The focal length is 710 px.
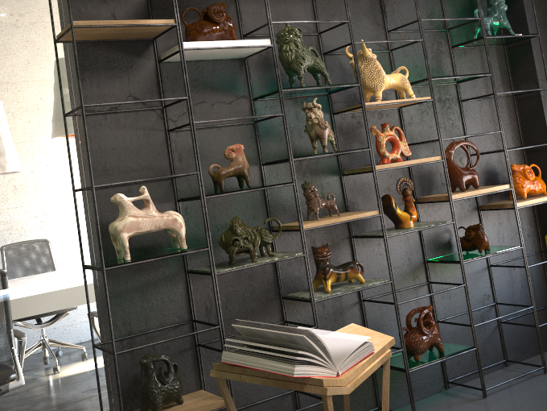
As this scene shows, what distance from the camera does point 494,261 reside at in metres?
4.51

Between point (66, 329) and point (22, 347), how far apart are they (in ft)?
0.64

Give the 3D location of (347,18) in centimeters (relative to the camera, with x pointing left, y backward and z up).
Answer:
(-39, -365, 96)

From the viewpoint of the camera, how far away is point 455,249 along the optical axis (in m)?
4.34

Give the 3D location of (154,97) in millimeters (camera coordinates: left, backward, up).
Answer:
(565, -3332, 513)

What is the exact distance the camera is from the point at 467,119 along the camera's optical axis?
4.46 m

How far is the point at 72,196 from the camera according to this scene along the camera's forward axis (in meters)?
3.17

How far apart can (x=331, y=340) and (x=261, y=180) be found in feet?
3.16

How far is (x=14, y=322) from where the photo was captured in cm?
302

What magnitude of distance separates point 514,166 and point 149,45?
2.38 metres

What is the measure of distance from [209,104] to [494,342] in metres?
2.29

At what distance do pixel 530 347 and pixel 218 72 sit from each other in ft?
8.64

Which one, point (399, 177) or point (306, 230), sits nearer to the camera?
point (306, 230)

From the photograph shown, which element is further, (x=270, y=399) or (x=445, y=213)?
(x=445, y=213)

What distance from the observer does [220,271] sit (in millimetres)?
3190

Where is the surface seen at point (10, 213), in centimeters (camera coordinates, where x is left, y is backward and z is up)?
(113, -302, -4)

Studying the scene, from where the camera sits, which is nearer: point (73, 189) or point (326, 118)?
point (73, 189)

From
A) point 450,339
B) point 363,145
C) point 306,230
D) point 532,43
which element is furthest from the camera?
point 532,43

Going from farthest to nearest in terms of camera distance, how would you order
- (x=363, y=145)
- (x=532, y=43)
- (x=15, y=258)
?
(x=532, y=43)
(x=363, y=145)
(x=15, y=258)

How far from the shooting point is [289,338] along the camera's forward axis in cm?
277

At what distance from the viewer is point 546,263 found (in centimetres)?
476

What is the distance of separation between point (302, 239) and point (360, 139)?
33.7 inches

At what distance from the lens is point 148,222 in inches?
121
